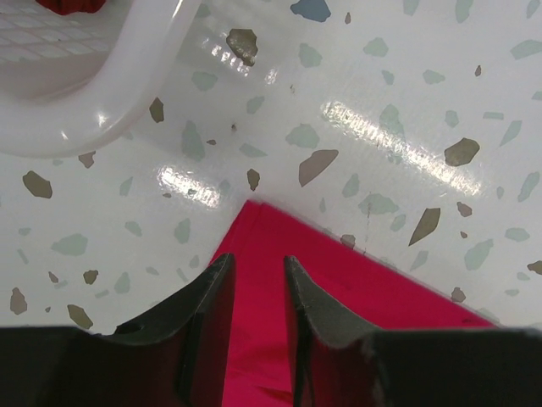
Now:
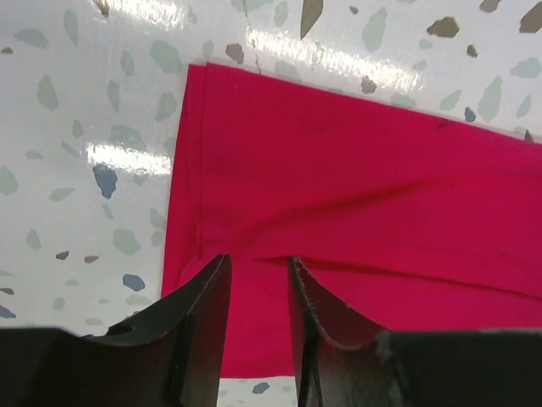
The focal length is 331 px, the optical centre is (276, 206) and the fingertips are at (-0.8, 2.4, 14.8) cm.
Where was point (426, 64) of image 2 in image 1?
[518, 292]
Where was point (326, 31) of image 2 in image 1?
[433, 245]
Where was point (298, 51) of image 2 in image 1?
[403, 253]
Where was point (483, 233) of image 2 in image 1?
out of view
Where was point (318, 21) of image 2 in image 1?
[429, 235]
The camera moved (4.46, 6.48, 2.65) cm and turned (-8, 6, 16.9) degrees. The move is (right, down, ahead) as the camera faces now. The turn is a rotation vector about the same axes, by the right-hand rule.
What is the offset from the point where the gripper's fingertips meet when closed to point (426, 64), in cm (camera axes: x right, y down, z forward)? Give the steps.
In image 1: (518, 292)
Lens distortion: small
Without the rotation = (518, 292) rotated by (8, -6, -16.9) degrees = (473, 178)
Disparity in y = 178 - 64 = 114 px
Pixels from centre = 178 - 206 = -28 px
Depth = (focal length × move down - pixels from centre × move ahead) / disparity = (331 × 6.48 - (-28) × 2.65) / 114 = (2144.88 - (-74.2)) / 114 = 2219.08 / 114 = 19.5 cm
Right of the camera = (x - centre x) × depth / focal length = (426 - 276) × 19.5 / 331 = 8.8 cm
Down from the camera = (y - centre y) × depth / focal length = (64 - 206) × 19.5 / 331 = -8.4 cm
From the fingertips = (right, down, depth) - fingertips = (8.8, -8.4, 19.5) - (-0.8, 2.4, 14.8) = (9.6, -10.8, 4.7) cm
If I closed now, would that point be between the fingertips? no
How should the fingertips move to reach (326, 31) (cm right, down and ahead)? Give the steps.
In image 1: (433, 245)
Lens distortion: small
Without the rotation = (433, 245) rotated by (8, -6, -16.9) degrees = (391, 158)
Disparity in y = 158 - 31 = 127 px
Pixels from centre = 158 - 206 = -48 px
Depth = (focal length × move down - pixels from centre × move ahead) / disparity = (331 × 6.48 - (-48) × 2.65) / 127 = (2144.88 - (-127.2)) / 127 = 2272.08 / 127 = 17.9 cm
Right of the camera = (x - centre x) × depth / focal length = (326 - 276) × 17.9 / 331 = 2.7 cm
Down from the camera = (y - centre y) × depth / focal length = (31 - 206) × 17.9 / 331 = -9.5 cm
From the fingertips = (right, down, depth) - fingertips = (2.7, -9.5, 17.9) - (-0.8, 2.4, 14.8) = (3.5, -11.9, 3.1) cm
If I closed now, would that point be between the fingertips? no
